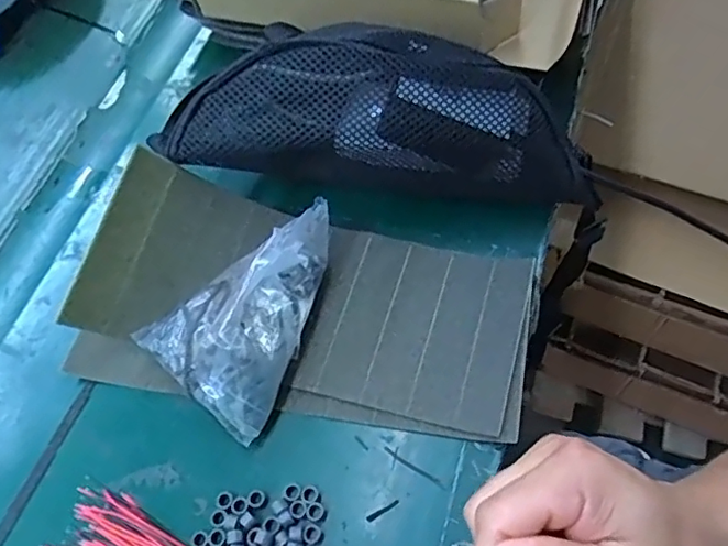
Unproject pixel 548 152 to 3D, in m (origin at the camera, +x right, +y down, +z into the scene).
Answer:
(0.123, -0.080, 0.412)

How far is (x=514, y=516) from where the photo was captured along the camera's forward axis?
23.2cm

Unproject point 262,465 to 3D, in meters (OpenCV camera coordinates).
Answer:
(-0.061, 0.116, 0.377)

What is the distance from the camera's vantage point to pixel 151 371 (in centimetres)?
41.6

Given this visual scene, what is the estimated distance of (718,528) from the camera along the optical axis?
0.802 ft

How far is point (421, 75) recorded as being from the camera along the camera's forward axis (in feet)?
1.296

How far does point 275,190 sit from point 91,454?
21.0cm

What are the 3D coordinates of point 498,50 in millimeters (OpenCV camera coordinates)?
(103, -168, 476)

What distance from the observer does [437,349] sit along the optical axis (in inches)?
15.64

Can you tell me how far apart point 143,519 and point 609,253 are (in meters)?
0.672

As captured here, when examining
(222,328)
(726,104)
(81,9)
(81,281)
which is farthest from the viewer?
(726,104)

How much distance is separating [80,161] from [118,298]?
16.8cm

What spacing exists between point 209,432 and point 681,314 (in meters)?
0.646

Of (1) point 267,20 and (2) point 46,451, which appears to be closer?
(2) point 46,451

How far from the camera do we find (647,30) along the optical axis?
0.842 meters

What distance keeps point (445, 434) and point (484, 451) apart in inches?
0.98

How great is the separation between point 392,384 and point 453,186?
14.3cm

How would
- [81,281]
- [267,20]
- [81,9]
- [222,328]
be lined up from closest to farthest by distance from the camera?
[222,328]
[81,281]
[267,20]
[81,9]

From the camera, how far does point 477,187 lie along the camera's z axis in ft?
1.418

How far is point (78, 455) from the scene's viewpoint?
40.1 cm

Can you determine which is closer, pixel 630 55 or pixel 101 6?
pixel 101 6

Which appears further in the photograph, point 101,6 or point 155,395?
point 101,6

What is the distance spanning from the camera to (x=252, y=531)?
35.4 centimetres
